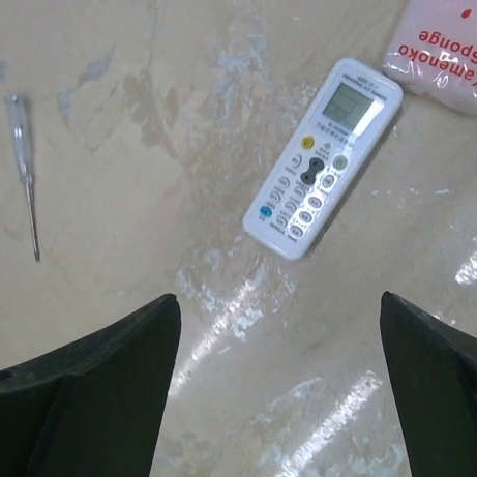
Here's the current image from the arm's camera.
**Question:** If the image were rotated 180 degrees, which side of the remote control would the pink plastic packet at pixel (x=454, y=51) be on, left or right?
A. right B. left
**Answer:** B. left

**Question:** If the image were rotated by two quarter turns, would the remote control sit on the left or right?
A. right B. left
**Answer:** B. left

